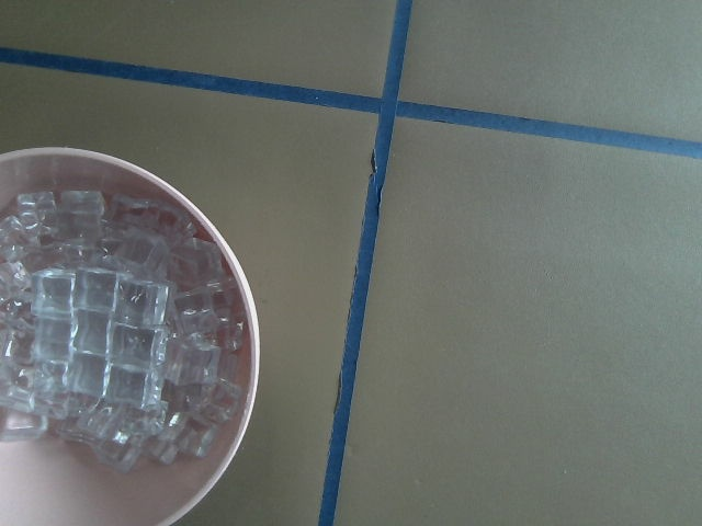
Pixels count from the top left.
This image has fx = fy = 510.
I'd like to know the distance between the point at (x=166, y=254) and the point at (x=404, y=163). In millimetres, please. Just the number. 160
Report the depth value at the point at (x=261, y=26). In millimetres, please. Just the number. 335
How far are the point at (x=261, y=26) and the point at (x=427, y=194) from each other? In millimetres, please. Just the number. 156
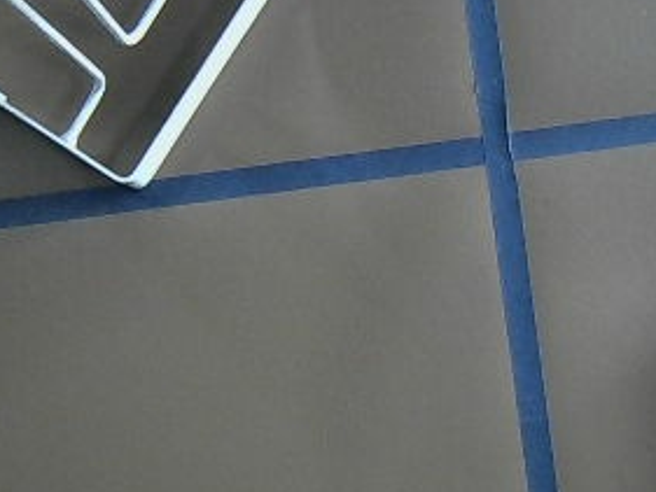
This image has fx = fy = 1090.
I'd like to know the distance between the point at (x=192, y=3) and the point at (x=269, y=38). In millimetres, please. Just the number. 28
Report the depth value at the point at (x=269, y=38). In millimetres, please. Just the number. 382
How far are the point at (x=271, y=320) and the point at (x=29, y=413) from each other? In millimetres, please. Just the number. 87
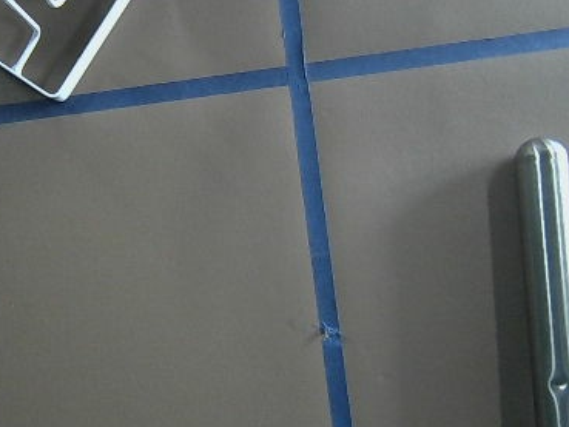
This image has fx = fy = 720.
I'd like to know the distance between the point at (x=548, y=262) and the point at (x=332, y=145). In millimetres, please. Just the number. 118
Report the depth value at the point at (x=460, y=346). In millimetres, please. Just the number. 369
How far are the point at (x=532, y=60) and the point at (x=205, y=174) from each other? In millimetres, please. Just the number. 174
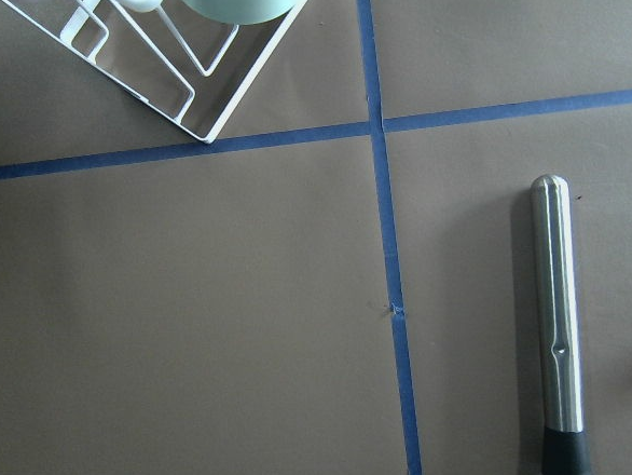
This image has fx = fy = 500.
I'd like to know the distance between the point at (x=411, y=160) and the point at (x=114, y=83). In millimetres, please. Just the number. 222
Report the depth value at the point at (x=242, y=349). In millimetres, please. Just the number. 364
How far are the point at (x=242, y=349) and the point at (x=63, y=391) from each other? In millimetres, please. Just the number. 137
